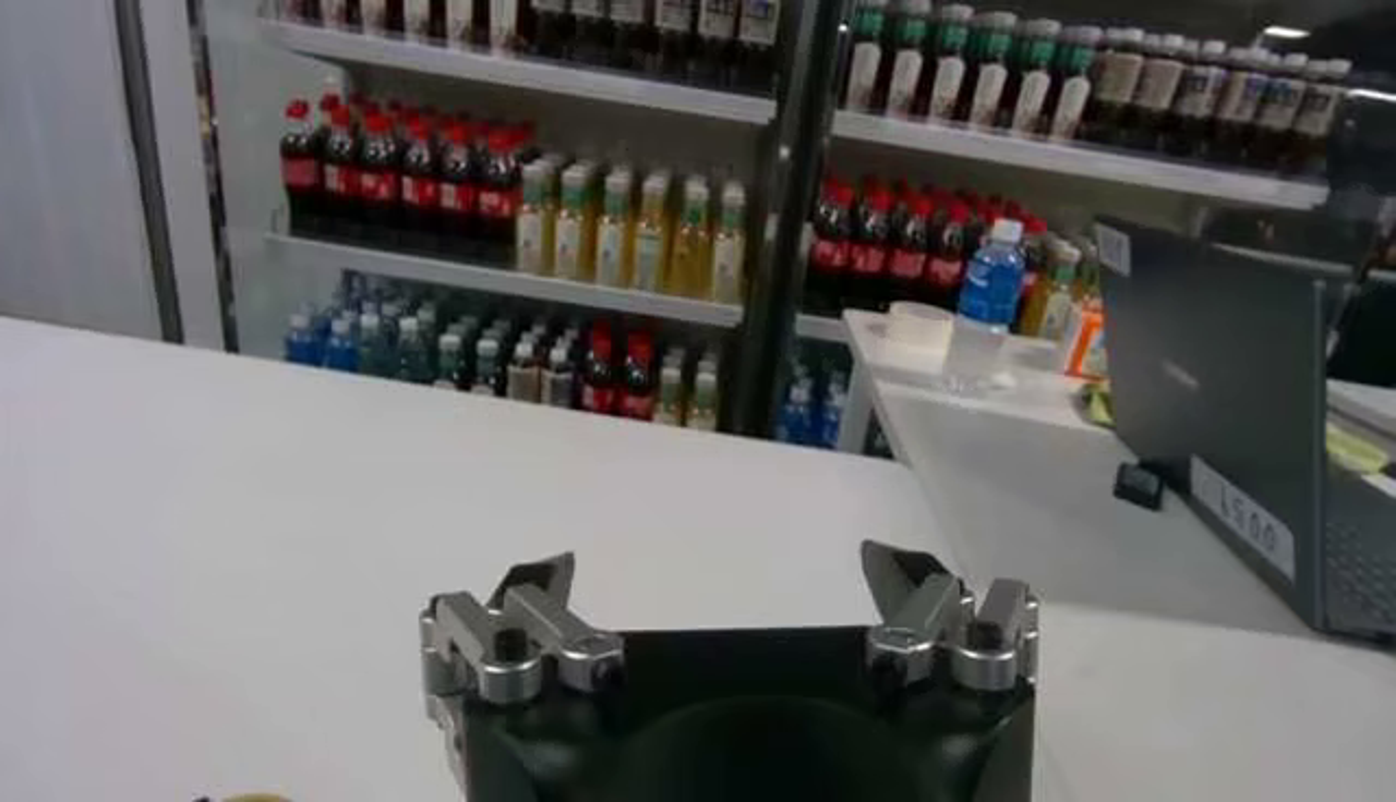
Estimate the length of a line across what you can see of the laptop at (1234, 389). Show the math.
True size ≈ 28.3 cm
Opposite edges: (1191, 240), (1300, 615)
Apparent size = √((1300 − 1191)² + (615 − 240)²) = 391 px
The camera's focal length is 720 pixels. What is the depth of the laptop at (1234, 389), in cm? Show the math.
Distance from the camera = focal length × true size ÷ apparent size = 720 × 28.3 ÷ 391 = 52.1 cm
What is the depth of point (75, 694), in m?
0.314
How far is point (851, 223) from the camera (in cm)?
129.8
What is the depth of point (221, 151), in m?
1.182
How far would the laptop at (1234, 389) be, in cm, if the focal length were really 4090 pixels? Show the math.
Distance from the camera = focal length × true size ÷ apparent size = 4090 × 28.3 ÷ 391 = 296.0 cm
